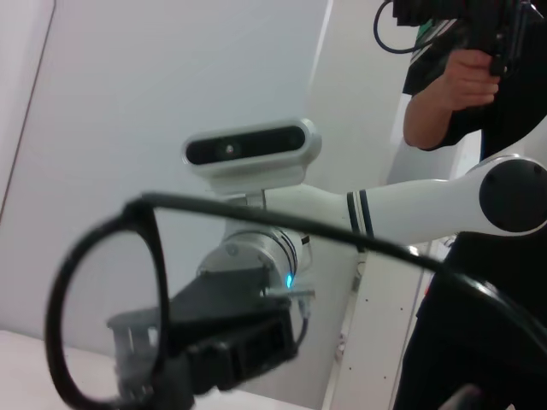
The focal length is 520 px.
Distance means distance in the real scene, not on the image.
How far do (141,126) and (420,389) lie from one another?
2.471 ft

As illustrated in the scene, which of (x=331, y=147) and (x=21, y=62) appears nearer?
(x=21, y=62)

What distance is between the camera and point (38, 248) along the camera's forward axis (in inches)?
29.59

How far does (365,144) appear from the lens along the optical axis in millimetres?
1758

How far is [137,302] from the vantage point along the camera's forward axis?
0.75 m

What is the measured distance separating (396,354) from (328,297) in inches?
12.09

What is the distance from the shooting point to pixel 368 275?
6.123ft

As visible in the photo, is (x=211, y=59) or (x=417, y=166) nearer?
(x=211, y=59)

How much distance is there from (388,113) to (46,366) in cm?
142.2

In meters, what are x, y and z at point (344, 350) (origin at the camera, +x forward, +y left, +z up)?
(1.861, -0.271, -0.511)

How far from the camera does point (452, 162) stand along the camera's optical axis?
218.8 cm

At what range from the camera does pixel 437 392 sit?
1033mm

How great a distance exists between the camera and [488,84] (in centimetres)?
64.8

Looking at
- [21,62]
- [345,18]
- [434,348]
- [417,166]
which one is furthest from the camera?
[417,166]

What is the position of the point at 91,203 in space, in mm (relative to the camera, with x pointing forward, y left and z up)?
(756, 255, 5)

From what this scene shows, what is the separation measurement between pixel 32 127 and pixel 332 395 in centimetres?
145.2

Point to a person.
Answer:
(462, 76)

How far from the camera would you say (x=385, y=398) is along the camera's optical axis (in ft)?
6.01
